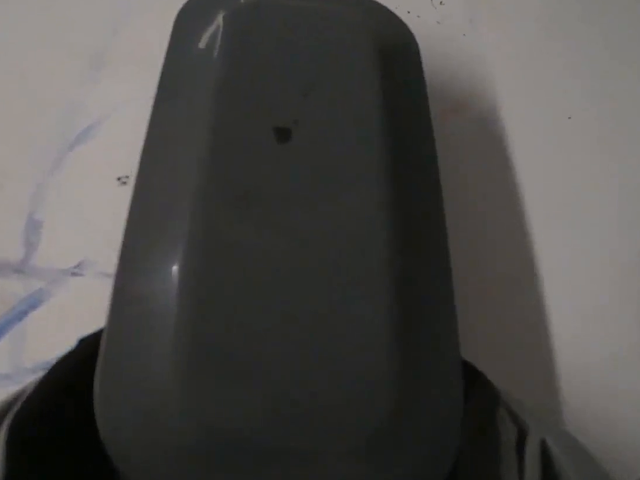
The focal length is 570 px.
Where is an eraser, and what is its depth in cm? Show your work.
Position in the image: (277, 252)
Edges: (124, 232), (451, 273)
Span in pixels = sqrt((451 - 124)^2 + (273 - 232)^2) = 330 px
Real span: about 6.0 cm
Distance from the camera = focal length * real span / span in pixels = 570 * 6.0 / 330 = 10.4 cm
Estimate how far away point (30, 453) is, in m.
0.080
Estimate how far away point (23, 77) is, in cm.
14.6
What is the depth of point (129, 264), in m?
0.097
